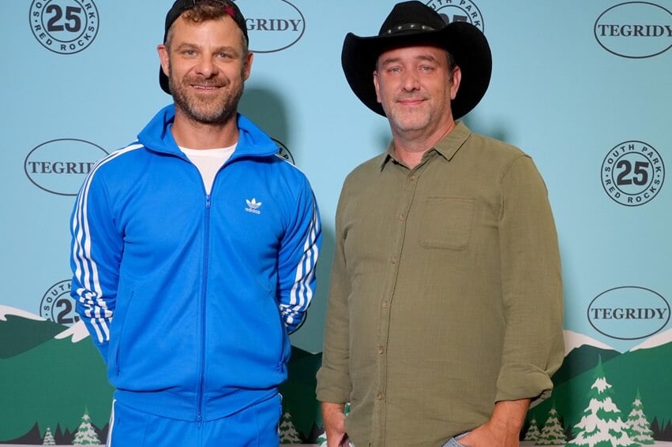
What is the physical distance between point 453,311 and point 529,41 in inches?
47.5

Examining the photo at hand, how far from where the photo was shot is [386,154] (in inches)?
69.5

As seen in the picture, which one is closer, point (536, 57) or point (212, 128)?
point (212, 128)

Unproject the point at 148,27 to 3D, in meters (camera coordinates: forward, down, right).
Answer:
(2.32, -0.61, -0.59)

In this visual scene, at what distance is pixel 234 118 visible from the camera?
1.78 metres

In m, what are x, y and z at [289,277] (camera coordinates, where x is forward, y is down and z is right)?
(1.83, 0.14, -0.12)

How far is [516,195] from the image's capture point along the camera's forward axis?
1.53m

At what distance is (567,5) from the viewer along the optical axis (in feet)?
7.83

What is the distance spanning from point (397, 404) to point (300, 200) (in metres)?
0.56

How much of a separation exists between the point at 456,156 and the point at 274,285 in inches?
20.7

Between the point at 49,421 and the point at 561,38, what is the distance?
6.72 ft

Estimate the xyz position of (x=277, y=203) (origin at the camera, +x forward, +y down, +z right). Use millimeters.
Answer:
(1744, -49, -139)

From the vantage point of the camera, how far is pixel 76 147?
7.58 ft

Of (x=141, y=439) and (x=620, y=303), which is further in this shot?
(x=620, y=303)

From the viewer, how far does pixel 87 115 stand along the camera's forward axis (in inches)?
91.1

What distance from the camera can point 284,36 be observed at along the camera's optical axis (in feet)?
7.66

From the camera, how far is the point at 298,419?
2.32 m

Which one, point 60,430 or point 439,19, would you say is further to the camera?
point 60,430

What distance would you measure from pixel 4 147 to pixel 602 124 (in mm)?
1912

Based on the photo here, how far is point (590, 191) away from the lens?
2.38 metres

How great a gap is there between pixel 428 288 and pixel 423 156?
12.5 inches
